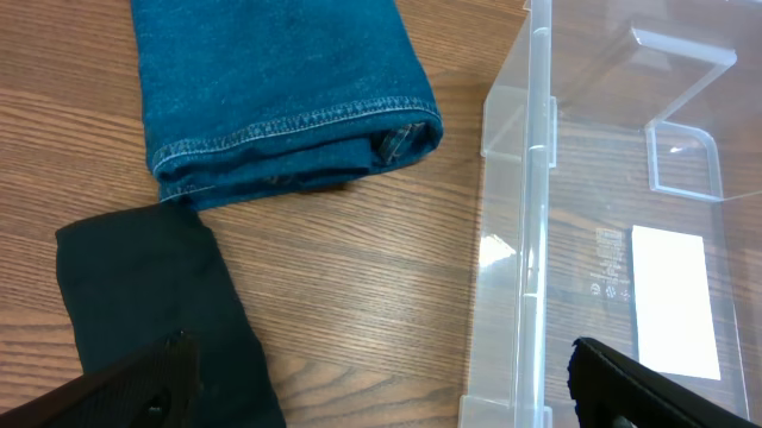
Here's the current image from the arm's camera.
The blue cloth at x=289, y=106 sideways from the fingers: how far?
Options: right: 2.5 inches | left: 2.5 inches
left: 2.5 inches
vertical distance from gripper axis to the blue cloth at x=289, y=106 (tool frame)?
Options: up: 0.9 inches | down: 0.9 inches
up: 0.9 inches
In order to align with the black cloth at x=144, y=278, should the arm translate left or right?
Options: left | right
left
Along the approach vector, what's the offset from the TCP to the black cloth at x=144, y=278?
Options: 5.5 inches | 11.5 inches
5.5 inches
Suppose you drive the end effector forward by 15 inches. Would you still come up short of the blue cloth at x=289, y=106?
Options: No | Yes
No
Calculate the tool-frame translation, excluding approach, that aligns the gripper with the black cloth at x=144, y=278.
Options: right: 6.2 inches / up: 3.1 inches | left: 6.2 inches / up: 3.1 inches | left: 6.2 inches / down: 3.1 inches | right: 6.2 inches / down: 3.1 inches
left: 6.2 inches / down: 3.1 inches
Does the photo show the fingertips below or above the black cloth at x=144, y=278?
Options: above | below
below
